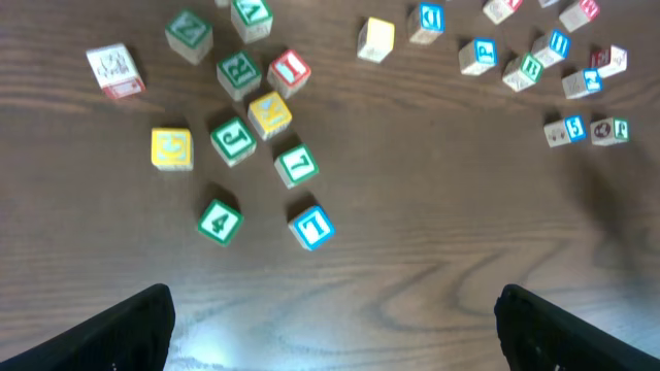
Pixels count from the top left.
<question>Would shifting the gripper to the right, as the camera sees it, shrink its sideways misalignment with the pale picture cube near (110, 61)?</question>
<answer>no</answer>
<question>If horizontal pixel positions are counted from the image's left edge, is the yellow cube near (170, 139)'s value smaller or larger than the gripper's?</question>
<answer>smaller</answer>
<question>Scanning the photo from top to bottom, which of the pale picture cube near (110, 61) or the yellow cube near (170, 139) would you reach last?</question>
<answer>the yellow cube</answer>
